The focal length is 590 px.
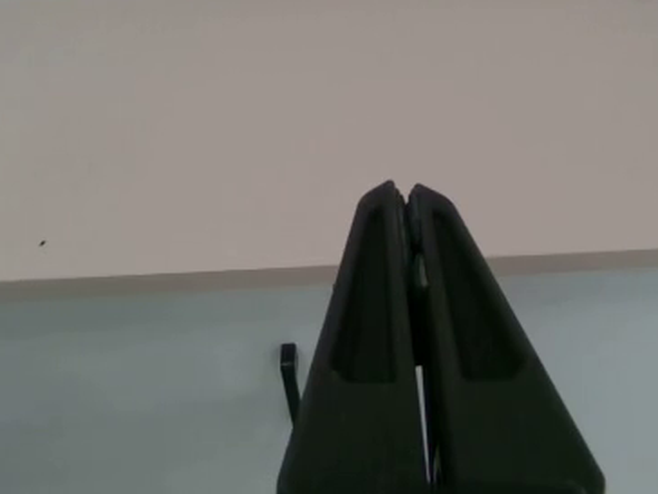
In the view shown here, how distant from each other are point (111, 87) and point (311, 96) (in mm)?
191

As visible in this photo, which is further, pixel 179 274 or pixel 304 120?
pixel 304 120

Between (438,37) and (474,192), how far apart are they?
0.264 m

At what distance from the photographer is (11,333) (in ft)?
1.518

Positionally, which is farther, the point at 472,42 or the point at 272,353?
the point at 472,42

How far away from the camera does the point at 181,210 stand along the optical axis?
42.6 centimetres

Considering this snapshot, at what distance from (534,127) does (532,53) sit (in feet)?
0.468

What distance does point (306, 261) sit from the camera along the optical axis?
0.384 meters

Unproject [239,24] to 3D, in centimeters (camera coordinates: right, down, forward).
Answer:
(-10.0, -25.0, 65.9)

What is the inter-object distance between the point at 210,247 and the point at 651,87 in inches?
16.52

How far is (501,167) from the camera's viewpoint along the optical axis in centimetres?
44.2

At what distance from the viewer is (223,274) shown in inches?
15.22

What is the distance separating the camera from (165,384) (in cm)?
50.5

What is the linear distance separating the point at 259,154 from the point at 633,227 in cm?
28.0

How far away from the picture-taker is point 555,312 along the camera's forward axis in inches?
16.22

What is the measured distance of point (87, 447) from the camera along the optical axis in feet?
1.899

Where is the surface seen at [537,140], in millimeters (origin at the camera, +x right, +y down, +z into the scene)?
(169, -86, 467)

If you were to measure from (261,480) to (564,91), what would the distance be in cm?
47.7

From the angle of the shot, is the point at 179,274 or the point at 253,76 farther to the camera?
the point at 253,76

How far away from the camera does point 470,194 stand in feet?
1.380

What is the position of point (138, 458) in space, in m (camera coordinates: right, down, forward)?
(-0.183, 0.203, 0.589)
